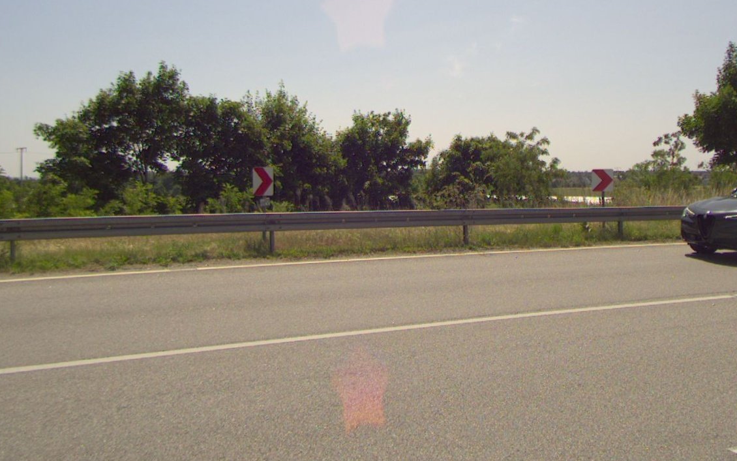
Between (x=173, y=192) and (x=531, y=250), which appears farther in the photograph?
(x=173, y=192)

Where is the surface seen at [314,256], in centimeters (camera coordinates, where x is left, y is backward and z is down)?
(89, -1071, 41)

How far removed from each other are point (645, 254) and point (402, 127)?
2313 centimetres

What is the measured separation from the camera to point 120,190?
2789 centimetres

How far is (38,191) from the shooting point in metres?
22.3

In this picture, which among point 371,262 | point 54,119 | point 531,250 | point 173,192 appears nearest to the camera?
point 371,262

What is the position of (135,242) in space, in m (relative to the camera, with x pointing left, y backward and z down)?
(4.01, -11.25, 0.19)

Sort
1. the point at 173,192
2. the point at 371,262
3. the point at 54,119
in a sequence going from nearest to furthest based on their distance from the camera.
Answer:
the point at 371,262, the point at 173,192, the point at 54,119

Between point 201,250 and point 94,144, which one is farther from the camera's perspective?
point 94,144

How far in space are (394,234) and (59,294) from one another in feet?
25.2

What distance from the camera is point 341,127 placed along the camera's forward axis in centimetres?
3313

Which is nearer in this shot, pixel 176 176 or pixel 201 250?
pixel 201 250

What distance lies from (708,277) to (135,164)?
24.1m

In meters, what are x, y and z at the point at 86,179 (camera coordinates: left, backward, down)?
(11.15, -25.64, -1.94)

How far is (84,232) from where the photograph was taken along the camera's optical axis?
10011 mm

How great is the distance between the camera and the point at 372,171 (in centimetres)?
3190

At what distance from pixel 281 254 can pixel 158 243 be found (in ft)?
6.63

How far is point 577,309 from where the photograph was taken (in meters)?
7.22

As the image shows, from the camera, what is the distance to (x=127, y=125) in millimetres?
27772

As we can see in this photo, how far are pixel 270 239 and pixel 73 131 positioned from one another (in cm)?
1783

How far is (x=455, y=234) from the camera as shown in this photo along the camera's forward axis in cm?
1285

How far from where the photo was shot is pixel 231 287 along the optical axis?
26.8ft

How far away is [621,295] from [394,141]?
25.3m
